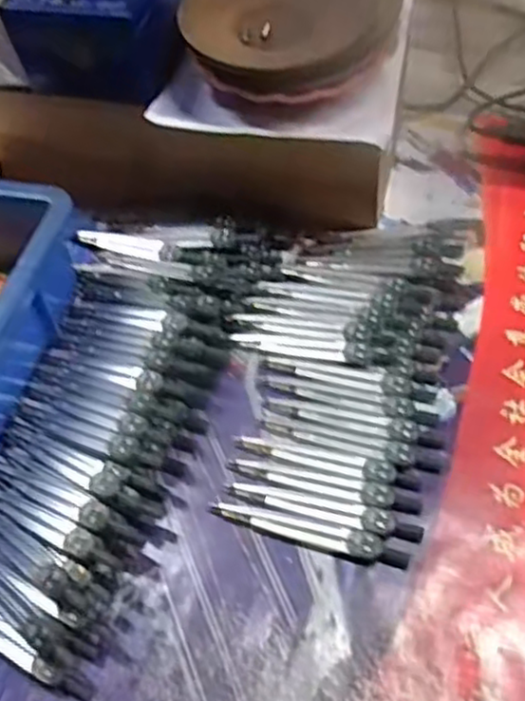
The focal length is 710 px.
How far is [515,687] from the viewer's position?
1.129 feet

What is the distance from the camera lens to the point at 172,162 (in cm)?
51.5

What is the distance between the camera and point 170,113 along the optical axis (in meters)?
0.46

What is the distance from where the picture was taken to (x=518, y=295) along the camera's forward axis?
18.71 inches

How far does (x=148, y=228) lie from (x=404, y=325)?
205mm

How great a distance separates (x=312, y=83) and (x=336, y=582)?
0.973 ft

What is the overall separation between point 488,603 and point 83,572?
0.691 feet

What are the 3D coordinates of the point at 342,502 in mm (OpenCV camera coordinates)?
(45, 85, 400)

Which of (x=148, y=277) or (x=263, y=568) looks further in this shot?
(x=148, y=277)

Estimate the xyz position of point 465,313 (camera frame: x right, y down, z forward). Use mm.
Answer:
(135, -24, 470)

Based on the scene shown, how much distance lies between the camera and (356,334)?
454 millimetres

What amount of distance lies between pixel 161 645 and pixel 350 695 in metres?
0.10

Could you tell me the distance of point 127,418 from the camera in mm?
417

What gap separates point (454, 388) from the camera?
44.2 centimetres

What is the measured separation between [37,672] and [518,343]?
1.102 ft

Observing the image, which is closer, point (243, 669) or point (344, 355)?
point (243, 669)

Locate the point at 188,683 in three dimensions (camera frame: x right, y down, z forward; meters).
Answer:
(-0.037, 0.165, 0.358)

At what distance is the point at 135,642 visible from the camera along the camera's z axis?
374 mm

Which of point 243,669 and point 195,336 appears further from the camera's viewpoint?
point 195,336

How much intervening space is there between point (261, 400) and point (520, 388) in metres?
0.16

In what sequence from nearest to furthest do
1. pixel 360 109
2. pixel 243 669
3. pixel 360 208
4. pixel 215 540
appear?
pixel 243 669, pixel 215 540, pixel 360 109, pixel 360 208

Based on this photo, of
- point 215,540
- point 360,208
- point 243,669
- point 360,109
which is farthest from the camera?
point 360,208

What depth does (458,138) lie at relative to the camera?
55.7 cm
